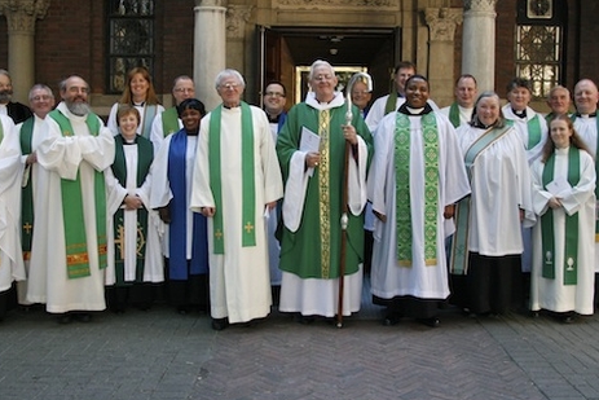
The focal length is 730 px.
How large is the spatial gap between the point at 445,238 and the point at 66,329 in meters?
3.58

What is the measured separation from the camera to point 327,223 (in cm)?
663

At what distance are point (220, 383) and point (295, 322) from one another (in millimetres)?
1705

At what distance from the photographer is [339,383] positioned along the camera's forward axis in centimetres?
524

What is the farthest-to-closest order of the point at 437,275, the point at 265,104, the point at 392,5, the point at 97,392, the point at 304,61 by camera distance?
the point at 304,61, the point at 392,5, the point at 265,104, the point at 437,275, the point at 97,392

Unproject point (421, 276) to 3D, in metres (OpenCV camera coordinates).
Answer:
(1.09, 0.68, 6.55)

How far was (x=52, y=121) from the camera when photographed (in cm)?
689

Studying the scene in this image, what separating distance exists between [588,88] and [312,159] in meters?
3.04

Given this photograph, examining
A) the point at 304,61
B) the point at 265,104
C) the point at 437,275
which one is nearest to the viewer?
the point at 437,275

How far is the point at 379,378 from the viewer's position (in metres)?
5.34

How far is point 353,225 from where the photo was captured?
668 centimetres

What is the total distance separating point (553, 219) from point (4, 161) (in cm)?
512

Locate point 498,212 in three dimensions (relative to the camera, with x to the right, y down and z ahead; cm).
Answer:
(186, 12, 680)

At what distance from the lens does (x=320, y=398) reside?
16.3ft

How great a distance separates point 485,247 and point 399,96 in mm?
2577

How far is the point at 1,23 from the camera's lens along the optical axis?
12331 mm

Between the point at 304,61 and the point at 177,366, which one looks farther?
the point at 304,61

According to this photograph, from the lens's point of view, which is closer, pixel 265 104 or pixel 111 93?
pixel 265 104

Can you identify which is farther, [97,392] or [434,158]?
[434,158]

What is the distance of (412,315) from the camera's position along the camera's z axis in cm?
660

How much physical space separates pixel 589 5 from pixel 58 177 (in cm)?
945

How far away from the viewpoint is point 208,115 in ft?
21.8

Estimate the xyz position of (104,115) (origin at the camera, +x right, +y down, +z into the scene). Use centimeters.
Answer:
(-327, -141, 1238)
